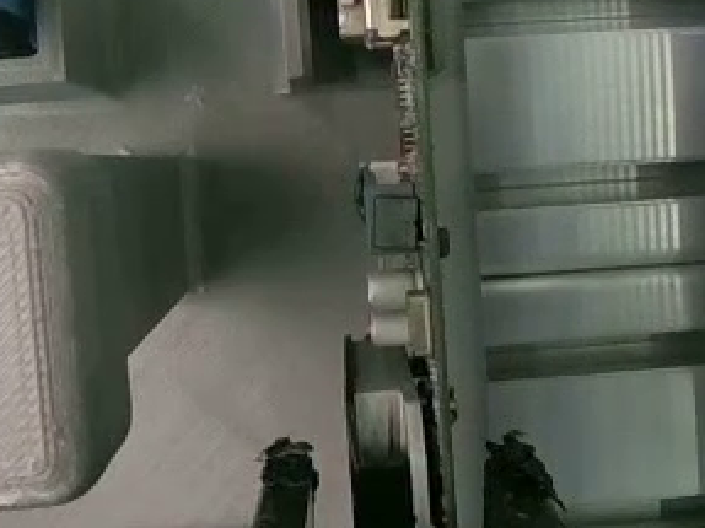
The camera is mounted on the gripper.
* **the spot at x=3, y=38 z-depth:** 16.7 centimetres.
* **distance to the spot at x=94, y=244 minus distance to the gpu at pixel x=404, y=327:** -6.8 centimetres.
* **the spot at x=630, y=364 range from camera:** 22.8 centimetres.
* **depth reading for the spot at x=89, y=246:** 7.8 centimetres.
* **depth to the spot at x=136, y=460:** 22.1 centimetres.
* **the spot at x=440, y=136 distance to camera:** 21.6 centimetres.
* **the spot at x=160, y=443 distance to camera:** 22.1 centimetres.
